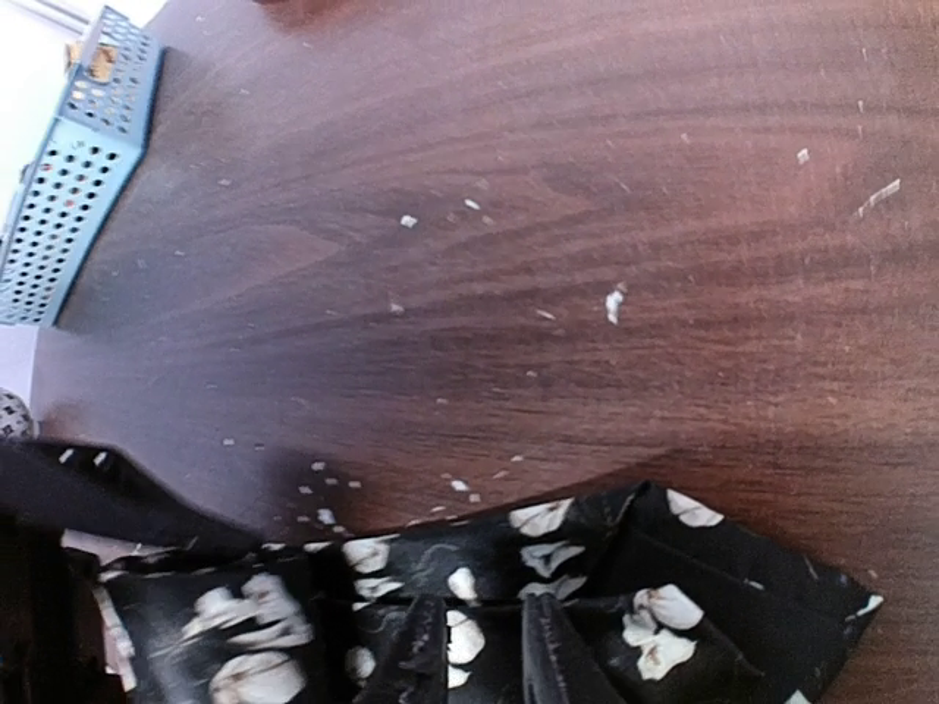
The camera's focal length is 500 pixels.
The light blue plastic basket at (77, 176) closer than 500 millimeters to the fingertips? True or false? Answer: true
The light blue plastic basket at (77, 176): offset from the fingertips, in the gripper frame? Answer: 308 millimeters to the left, 97 millimeters up and 247 millimeters forward
